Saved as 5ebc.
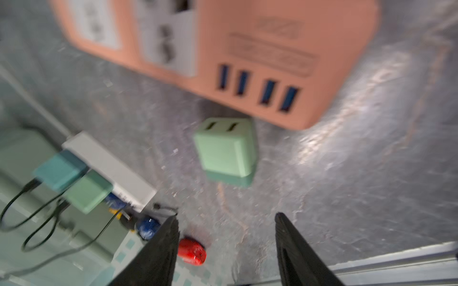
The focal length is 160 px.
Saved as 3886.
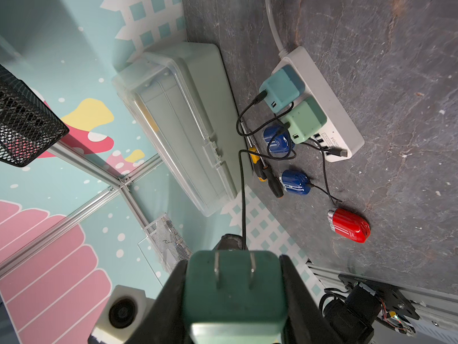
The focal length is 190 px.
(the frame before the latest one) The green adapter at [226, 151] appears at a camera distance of 0.115 m.
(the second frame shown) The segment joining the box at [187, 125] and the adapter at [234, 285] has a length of 0.397 m.
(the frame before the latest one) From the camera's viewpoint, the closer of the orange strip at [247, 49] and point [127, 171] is the orange strip at [247, 49].
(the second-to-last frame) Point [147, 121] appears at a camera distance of 0.178 m.
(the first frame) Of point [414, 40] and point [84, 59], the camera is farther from point [84, 59].
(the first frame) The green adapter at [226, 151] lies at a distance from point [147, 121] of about 0.111 m.
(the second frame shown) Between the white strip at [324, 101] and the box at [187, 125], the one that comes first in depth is the white strip.
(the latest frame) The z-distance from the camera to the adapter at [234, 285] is 0.078 m.
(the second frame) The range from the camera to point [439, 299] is 0.329 m.
